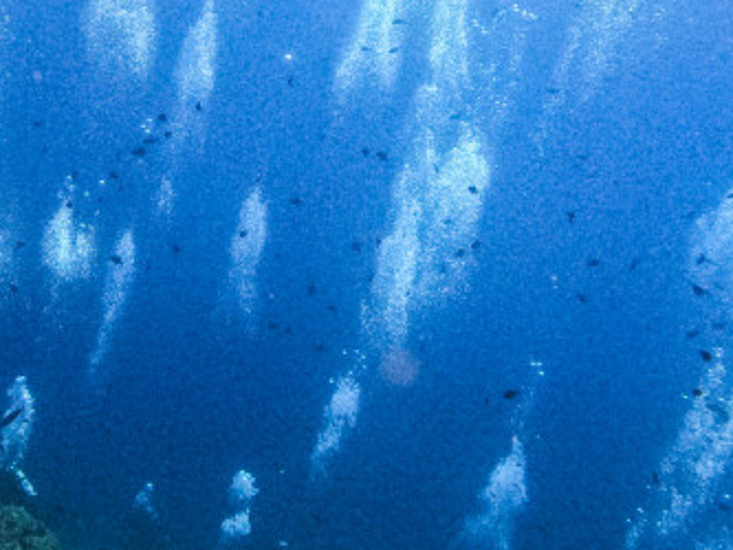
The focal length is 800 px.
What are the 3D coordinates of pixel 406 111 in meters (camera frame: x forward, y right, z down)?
(56.61, 2.38, -11.61)

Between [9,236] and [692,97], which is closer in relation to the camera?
[9,236]

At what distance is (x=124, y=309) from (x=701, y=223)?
64.0 m

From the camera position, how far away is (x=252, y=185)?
64.6 metres

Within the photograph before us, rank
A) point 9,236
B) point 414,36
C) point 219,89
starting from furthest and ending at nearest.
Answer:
point 219,89, point 414,36, point 9,236

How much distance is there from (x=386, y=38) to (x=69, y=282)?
2729 cm

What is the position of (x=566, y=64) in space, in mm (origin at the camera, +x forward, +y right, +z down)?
(57313, 13065, -14617)

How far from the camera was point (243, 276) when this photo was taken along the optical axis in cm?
5582

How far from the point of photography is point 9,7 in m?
54.0

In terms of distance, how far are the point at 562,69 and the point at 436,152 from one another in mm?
12456

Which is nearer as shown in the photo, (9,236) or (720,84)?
(9,236)

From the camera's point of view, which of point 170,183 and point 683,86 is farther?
point 170,183

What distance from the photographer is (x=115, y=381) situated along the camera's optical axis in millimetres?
31760

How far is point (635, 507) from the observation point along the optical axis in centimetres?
4133

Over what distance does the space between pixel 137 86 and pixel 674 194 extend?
50.4 m

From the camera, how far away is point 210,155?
69875mm

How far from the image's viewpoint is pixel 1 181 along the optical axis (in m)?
42.4

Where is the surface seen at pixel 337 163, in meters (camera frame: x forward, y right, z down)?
(70.74, -2.91, -9.98)

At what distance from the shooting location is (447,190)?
78.0 m

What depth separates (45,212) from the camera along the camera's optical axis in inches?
1645

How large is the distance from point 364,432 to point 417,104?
27.5 m

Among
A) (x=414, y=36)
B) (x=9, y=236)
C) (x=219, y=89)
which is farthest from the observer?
(x=219, y=89)

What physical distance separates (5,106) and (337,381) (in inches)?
1607
